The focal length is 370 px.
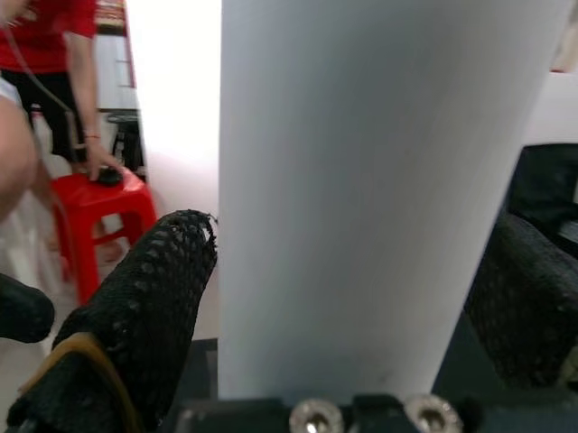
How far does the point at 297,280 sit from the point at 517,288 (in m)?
0.04

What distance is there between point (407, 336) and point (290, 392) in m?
0.02

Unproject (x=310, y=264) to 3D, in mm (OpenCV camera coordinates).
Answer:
(3, 8, 55)

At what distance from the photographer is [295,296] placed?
2.29 inches

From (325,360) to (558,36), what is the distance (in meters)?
0.06

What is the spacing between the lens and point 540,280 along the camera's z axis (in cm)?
6.2

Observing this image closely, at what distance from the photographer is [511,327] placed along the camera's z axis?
0.07 m

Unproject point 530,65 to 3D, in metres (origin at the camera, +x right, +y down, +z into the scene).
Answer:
(0.031, -0.020, 0.047)

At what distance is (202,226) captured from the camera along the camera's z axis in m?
0.09

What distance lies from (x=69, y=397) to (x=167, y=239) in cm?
3.1

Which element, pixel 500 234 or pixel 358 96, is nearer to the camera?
pixel 358 96

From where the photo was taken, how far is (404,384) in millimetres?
65

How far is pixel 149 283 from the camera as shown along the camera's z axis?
0.07m

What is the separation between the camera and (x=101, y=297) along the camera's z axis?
6.1 centimetres

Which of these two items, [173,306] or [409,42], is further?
[173,306]

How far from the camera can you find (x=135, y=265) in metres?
0.07
